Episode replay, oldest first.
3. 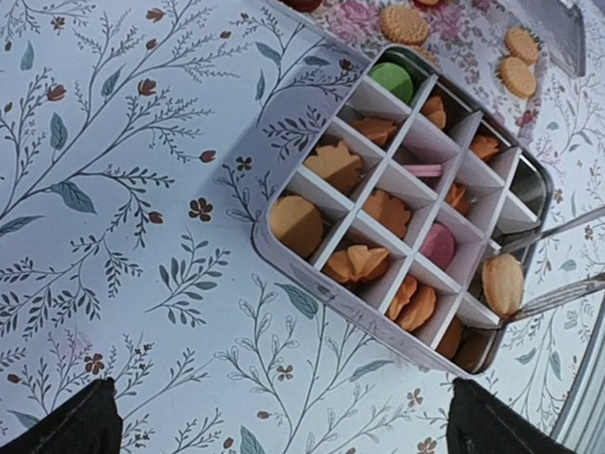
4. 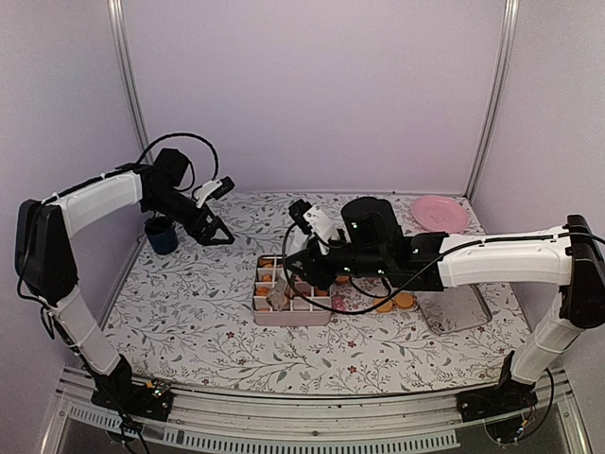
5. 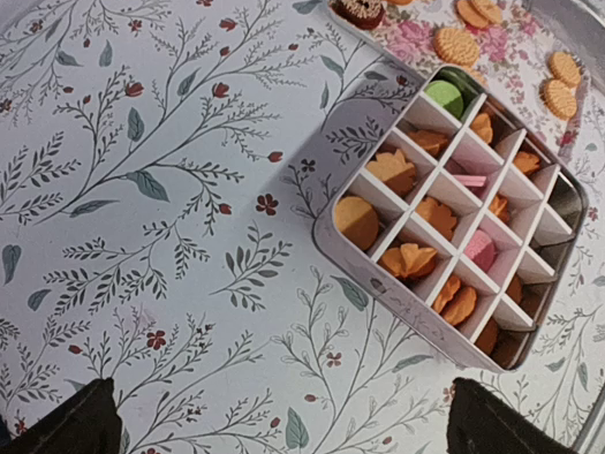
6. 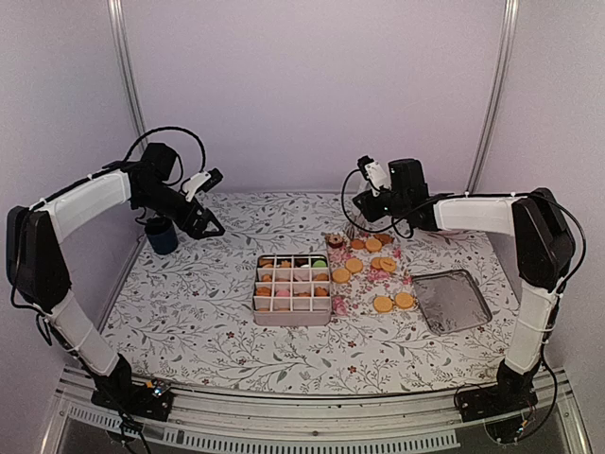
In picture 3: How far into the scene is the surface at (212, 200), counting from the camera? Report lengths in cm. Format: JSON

{"estimate_cm": 26.4}

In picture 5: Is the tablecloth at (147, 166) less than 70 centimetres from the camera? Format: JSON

{"estimate": true}

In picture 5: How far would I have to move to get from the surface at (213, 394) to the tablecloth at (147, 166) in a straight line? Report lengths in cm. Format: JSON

{"estimate_cm": 17.6}

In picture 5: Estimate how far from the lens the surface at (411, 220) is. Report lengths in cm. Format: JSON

{"estimate_cm": 25.4}

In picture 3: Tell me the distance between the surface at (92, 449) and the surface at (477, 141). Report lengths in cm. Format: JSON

{"estimate_cm": 30.3}

